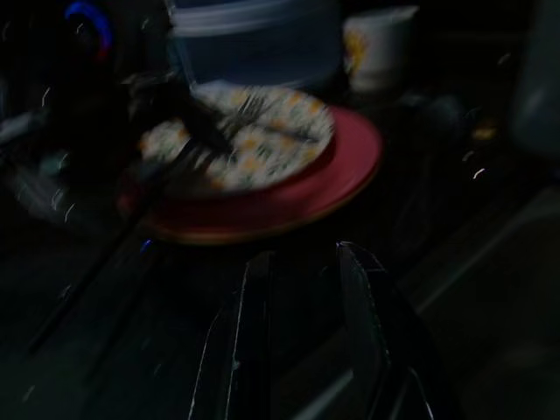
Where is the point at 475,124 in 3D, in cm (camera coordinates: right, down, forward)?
(18.4, -6.9, 31.8)

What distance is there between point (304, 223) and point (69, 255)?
0.156m

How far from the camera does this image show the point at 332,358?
162 mm

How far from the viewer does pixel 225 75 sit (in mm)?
471

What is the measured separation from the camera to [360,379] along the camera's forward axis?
0.245 ft

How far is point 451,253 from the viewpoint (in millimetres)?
211

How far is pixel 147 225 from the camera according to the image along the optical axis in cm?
22.2

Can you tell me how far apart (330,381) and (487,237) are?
14.8cm

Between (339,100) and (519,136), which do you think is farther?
(339,100)

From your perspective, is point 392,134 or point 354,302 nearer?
point 354,302

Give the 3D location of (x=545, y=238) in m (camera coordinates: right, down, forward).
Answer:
(0.196, 0.029, 0.248)

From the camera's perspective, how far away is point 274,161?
27.6 cm

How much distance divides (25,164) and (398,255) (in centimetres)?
19.9

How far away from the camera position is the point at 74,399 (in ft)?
0.473

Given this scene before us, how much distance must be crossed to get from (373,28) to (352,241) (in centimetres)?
29.4

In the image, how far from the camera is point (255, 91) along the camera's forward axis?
388 mm

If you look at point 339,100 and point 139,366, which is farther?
point 339,100

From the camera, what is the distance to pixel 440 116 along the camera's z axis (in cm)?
30.4

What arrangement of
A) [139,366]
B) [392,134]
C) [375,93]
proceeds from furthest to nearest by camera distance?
1. [375,93]
2. [392,134]
3. [139,366]

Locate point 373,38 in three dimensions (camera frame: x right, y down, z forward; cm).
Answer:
(11.1, -18.5, 39.8)

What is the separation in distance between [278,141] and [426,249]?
0.512 ft

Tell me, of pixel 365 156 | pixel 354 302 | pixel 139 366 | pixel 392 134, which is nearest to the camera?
pixel 354 302

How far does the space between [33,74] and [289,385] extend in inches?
7.22
